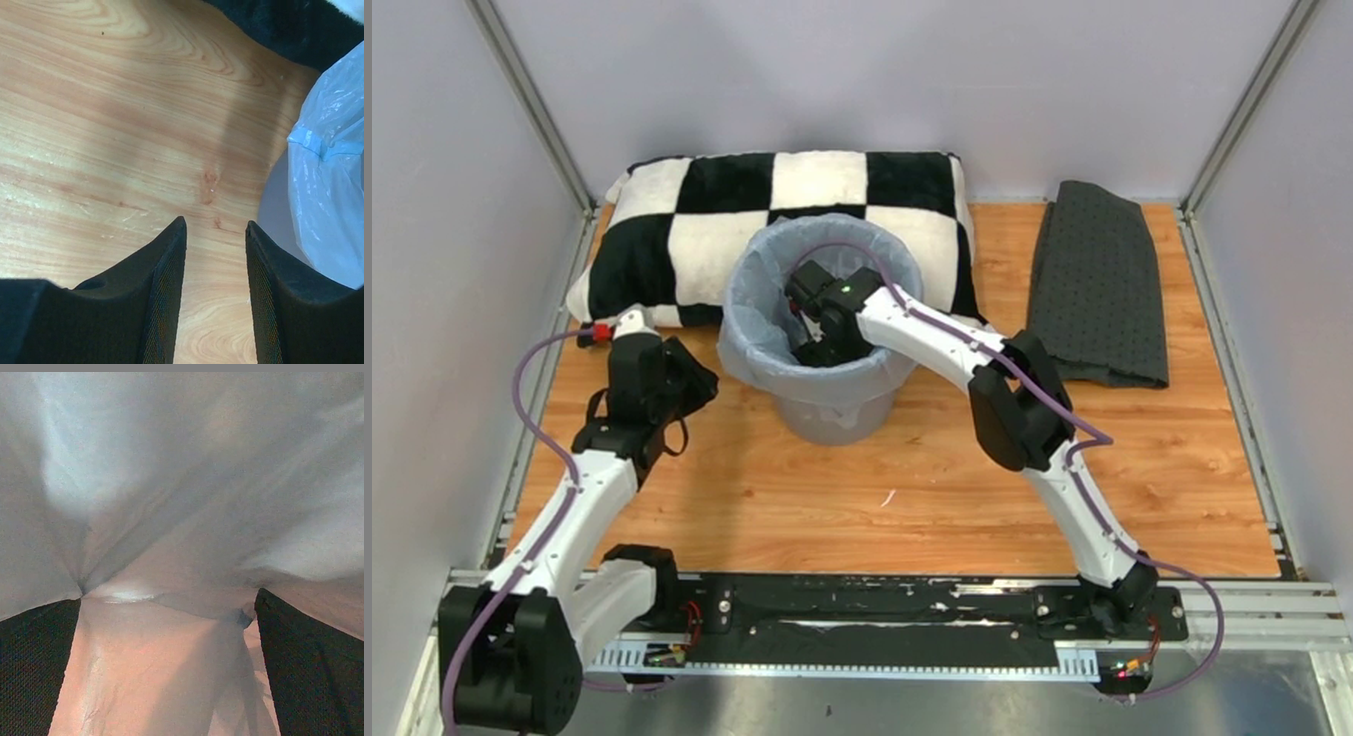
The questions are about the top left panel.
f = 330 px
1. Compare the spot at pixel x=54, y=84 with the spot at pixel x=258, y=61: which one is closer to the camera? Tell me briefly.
The spot at pixel x=54, y=84.
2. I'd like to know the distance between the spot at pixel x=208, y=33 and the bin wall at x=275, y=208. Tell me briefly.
Looks like 14.9cm.
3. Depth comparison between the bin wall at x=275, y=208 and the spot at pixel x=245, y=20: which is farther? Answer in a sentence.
The bin wall at x=275, y=208 is farther.
